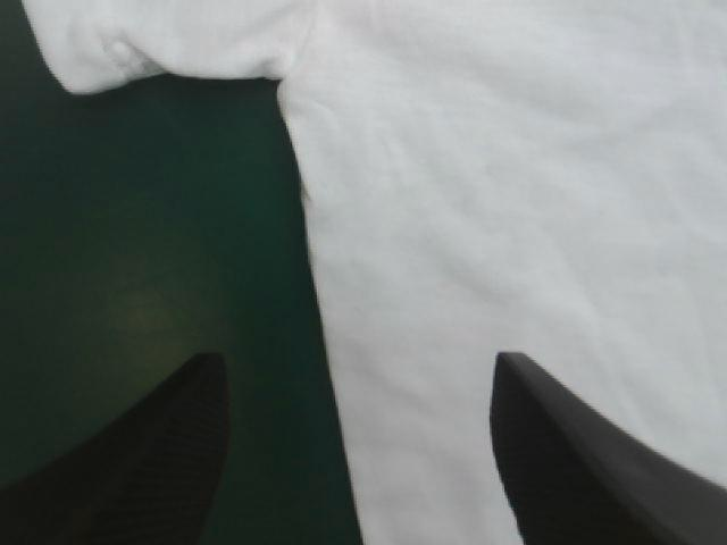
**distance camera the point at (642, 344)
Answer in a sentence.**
Relative to the camera, the point at (642, 344) sits at a depth of 180 mm.

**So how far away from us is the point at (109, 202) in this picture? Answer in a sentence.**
The camera sees the point at (109, 202) at a depth of 172 mm.

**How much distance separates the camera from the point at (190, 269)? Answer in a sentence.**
Seen from the camera, the point at (190, 269) lies at a depth of 176 mm.

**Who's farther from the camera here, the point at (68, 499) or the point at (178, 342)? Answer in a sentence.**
Between the point at (68, 499) and the point at (178, 342), the one lying at greater depth is the point at (178, 342).

